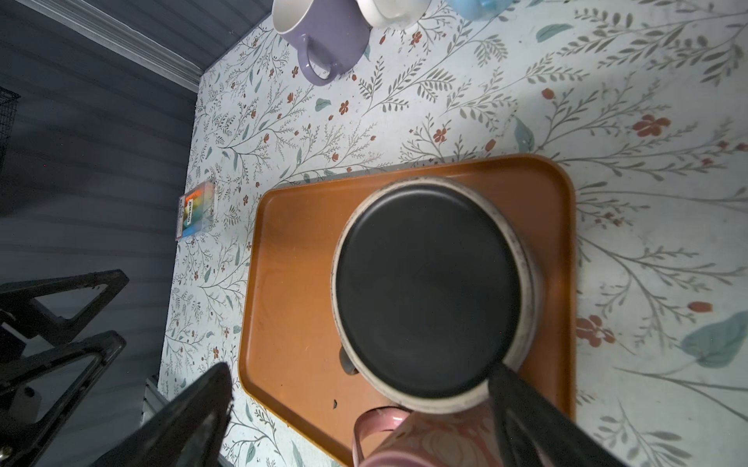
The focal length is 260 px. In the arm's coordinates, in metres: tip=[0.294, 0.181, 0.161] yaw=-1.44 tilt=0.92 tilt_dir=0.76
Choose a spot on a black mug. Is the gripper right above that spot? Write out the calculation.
Black mug: at (429, 291)
Going straight down, the gripper lands at: (405, 357)
Error right in the picture ≈ 0.014 m
Error up in the picture ≈ 0.028 m
Picture right, in the arm's axes = (cos(yaw), sin(yaw)) = (cos(-1.44), sin(-1.44)) = (0.130, -0.991)
Picture up, in the arm's axes = (-sin(yaw), cos(yaw)) = (0.991, 0.130)
Move = error right × picture right + error up × picture up = 0.014 × (0.130, -0.991) + 0.028 × (0.991, 0.130) = (0.030, -0.010) m
Target = tip + move = (0.294, 0.181) + (0.030, -0.010) = (0.324, 0.171) m
Distance to move = √(0.030² + (-0.010)²) = 0.032 m
Lined up (within 0.02 m)? 0.032 ≥ 0.02, so no
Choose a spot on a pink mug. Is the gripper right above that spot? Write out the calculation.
Pink mug: at (425, 443)
Going straight down, the gripper lands at: (405, 357)
Error right in the picture ≈ 0.003 m
Error up in the picture ≈ -0.037 m
Picture right, in the arm's axes = (cos(yaw), sin(yaw)) = (cos(-1.44), sin(-1.44)) = (0.130, -0.991)
Picture up, in the arm's axes = (-sin(yaw), cos(yaw)) = (0.991, 0.130)
Move = error right × picture right + error up × picture up = 0.003 × (0.130, -0.991) + (-0.037) × (0.991, 0.130) = (-0.036, -0.008) m
Target = tip + move = (0.294, 0.181) + (-0.036, -0.008) = (0.258, 0.173) m
Distance to move = √((-0.036)² + (-0.008)²) = 0.037 m
Lined up (within 0.02 m)? 0.037 ≥ 0.02, so no
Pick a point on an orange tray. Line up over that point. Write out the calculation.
Orange tray: at (291, 283)
Going straight down, the gripper lands at: (405, 357)
Error right in the picture ≈ -0.222 m
Error up in the picture ≈ 0.039 m
Picture right, in the arm's axes = (cos(yaw), sin(yaw)) = (cos(-1.44), sin(-1.44)) = (0.130, -0.991)
Picture up, in the arm's axes = (-sin(yaw), cos(yaw)) = (0.991, 0.130)
Move = error right × picture right + error up × picture up = -0.222 × (0.130, -0.991) + 0.039 × (0.991, 0.130) = (0.010, 0.225) m
Target = tip + move = (0.294, 0.181) + (0.010, 0.225) = (0.304, 0.406) m
Distance to move = √(0.010² + 0.225²) = 0.225 m
Lined up before the move (within 0.02 m)? 0.225 ≥ 0.02, so no
